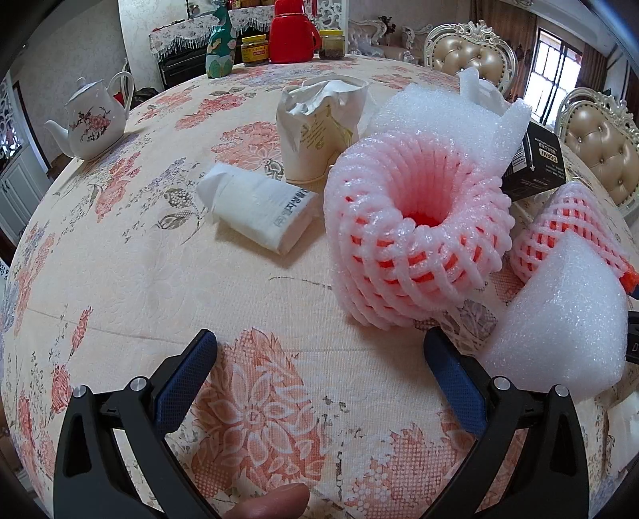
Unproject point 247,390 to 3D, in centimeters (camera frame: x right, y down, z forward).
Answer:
(-3.4, 5.9, 9.9)

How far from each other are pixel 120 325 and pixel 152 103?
0.664 metres

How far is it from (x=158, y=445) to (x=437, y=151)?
143mm

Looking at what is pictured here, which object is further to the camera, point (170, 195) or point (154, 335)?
point (170, 195)

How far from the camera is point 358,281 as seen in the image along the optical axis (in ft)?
0.287

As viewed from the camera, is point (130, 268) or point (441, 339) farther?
point (130, 268)

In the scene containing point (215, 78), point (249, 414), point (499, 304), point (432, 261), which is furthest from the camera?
point (215, 78)

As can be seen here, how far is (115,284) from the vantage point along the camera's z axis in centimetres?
13.1

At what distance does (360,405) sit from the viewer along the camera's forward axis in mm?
96

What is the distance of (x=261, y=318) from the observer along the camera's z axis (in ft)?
0.398

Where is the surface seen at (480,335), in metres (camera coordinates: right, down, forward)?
(0.088, 0.040, 0.112)

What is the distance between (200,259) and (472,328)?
167 mm

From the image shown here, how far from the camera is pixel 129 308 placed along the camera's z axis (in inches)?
4.77

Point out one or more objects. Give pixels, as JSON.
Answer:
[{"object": "window", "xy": [559, 67]}]

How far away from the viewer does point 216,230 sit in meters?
0.157

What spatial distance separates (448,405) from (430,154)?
11.6cm

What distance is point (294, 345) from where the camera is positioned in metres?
0.113

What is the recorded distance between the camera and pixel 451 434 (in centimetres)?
8.3
